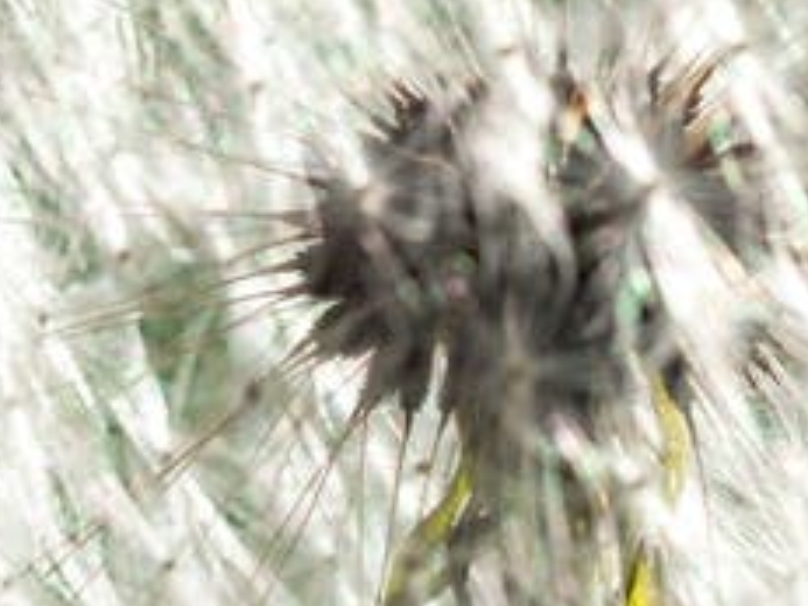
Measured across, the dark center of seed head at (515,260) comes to 1.4 centimeters.
